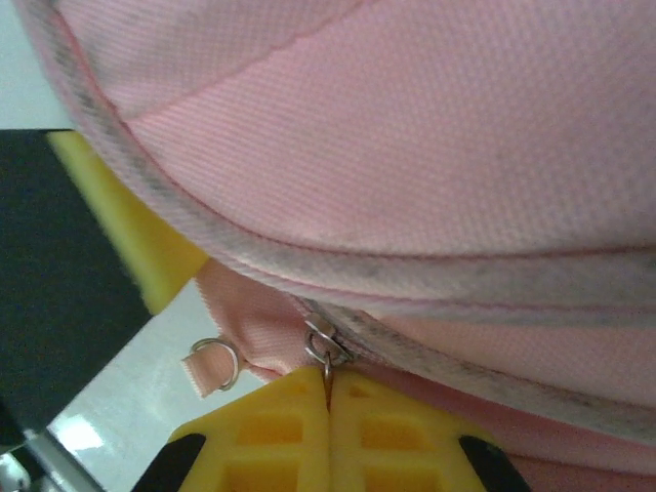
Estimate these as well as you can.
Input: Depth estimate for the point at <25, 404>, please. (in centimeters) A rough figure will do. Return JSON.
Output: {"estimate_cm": 7}
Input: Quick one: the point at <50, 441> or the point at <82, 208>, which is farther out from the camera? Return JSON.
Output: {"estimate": "point at <50, 441>"}
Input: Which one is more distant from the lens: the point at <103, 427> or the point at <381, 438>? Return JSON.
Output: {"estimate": "point at <103, 427>"}
